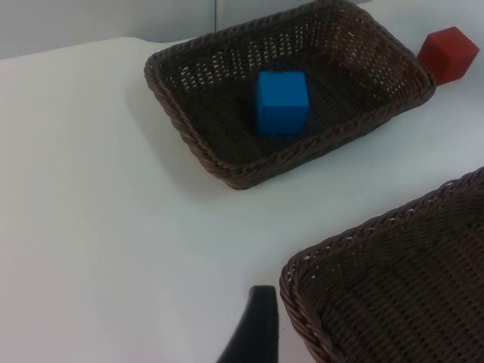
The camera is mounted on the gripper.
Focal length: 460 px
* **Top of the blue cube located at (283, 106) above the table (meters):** 0.07
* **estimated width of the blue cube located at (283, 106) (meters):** 0.05
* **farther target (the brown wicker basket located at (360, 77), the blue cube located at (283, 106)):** brown wicker basket
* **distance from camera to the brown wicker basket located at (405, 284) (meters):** 0.45
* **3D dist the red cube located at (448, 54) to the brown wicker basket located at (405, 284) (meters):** 0.31
